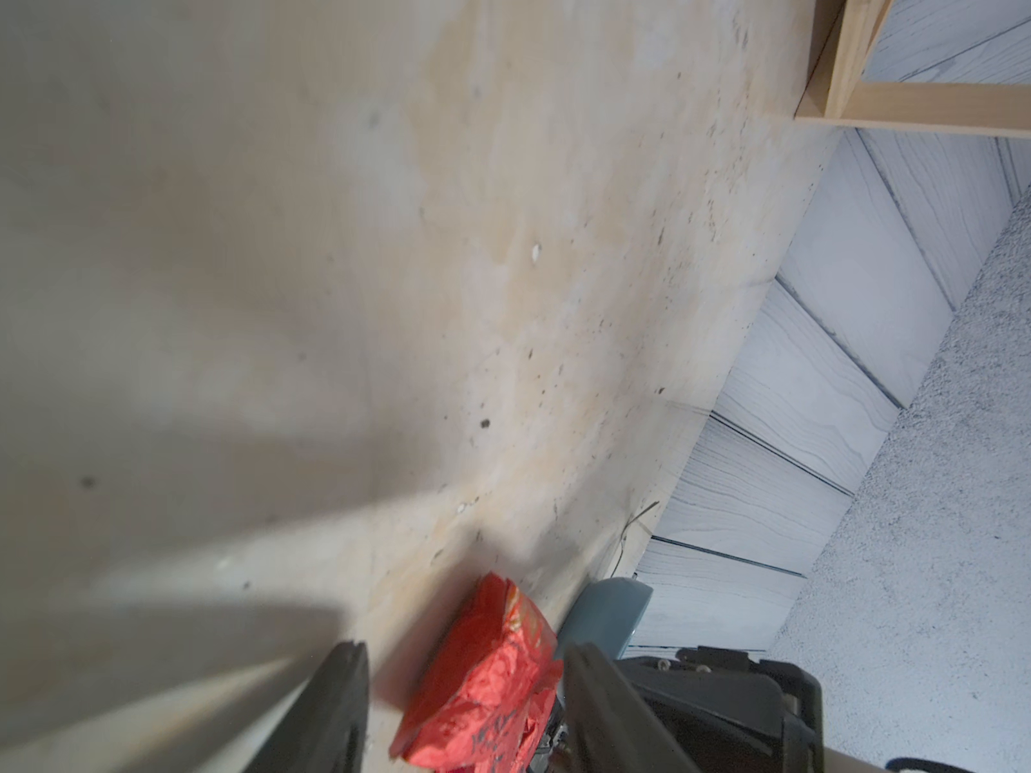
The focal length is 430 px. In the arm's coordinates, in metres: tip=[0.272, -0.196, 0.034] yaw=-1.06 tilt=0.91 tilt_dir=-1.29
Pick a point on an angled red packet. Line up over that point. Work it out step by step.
Angled red packet: pixel (482, 690)
Going straight down, the gripper lands at: (389, 597)
Offset right in the picture ≈ 0.009 m
Offset up in the picture ≈ -0.033 m
Picture right, in the arm's axes = (cos(yaw), sin(yaw)) = (cos(-1.06), sin(-1.06)) = (0.489, -0.872)
Picture up, in the arm's axes = (-sin(yaw), cos(yaw)) = (0.872, 0.489)
Move = offset right × picture right + offset up × picture up = 0.009 × (0.489, -0.872) + (-0.033) × (0.872, 0.489) = (-0.024, -0.024) m
New position = tip + move = (0.272, -0.196) + (-0.024, -0.024) = (0.248, -0.220) m
Length of the move = √((-0.024)² + (-0.024)²) = 0.034 m
Lined up to begin with (within 0.02 m)? 0.034 ≥ 0.02, so no
